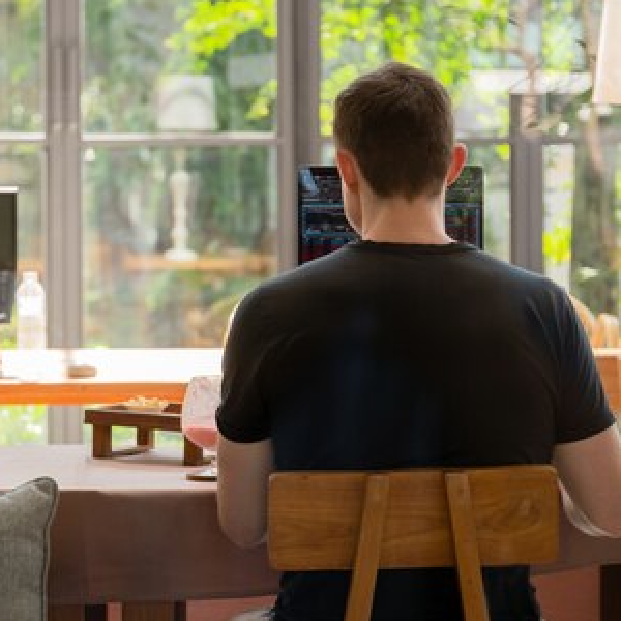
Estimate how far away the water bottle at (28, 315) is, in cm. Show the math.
Edge pixels: (30, 271), (30, 349)
Physical span ≈ 23.1 cm
Apparent span = 349 - 271 = 78 px
Focal length ≈ 1910 px
Depth = focal length · physical span / apparent span = 1910 · 23.1 / 78 = 565.7 cm
